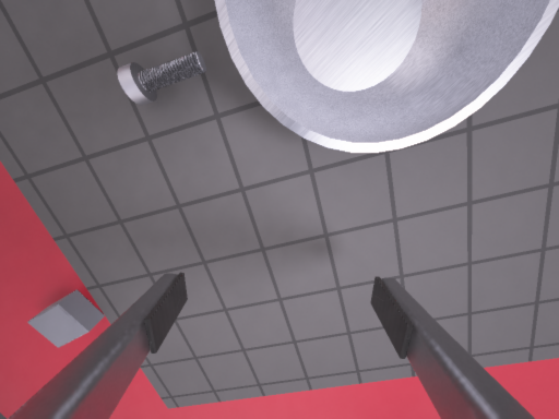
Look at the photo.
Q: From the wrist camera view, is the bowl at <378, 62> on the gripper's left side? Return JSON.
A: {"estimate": false}
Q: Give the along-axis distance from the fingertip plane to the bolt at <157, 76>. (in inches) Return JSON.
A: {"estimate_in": 1.0}
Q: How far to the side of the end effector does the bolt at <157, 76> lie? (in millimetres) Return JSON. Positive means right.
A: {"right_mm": -51}
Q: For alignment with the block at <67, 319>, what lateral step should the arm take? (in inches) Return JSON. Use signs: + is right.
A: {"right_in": -5.1}
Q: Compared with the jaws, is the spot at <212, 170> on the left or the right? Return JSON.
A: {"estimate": "left"}
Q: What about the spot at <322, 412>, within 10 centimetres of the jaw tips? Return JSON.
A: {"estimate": false}
